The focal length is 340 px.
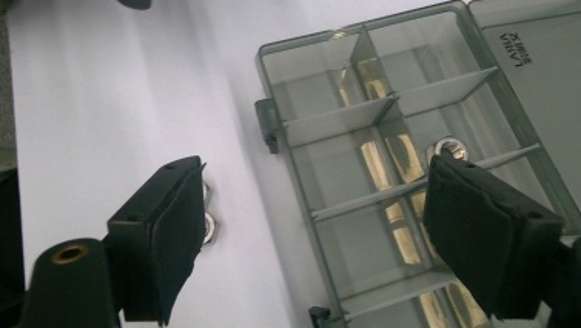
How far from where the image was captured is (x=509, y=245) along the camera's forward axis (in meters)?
0.067

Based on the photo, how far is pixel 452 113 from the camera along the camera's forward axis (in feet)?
0.743

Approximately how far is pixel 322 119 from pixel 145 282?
0.135 metres

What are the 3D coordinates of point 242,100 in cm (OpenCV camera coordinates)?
(-3.2, -4.3, 22.5)

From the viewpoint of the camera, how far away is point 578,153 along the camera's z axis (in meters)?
0.219

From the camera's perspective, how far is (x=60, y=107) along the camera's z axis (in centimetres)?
21.9

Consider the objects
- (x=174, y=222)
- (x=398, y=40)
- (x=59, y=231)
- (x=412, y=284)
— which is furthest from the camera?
(x=398, y=40)

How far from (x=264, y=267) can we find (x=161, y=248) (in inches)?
5.44

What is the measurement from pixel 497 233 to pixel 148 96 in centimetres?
21.5

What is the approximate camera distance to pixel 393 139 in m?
0.212

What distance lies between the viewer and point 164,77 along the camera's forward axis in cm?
22.7

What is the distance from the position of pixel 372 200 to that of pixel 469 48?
118 mm

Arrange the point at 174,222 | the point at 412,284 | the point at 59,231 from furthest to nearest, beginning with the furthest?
the point at 59,231, the point at 412,284, the point at 174,222

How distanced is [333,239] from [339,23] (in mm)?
154

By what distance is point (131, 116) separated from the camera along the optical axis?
0.219 metres

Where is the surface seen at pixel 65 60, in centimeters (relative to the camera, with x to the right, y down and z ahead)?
(-15.7, -7.2, 22.7)

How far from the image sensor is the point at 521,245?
65 mm

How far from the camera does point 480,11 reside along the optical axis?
8.59 inches

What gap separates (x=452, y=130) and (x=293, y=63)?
4.49 inches

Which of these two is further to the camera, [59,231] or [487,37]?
[487,37]

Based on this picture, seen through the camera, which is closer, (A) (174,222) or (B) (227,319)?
(A) (174,222)

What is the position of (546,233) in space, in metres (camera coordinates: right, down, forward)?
(0.048, 0.013, 0.064)

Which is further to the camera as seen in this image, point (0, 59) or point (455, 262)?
point (0, 59)
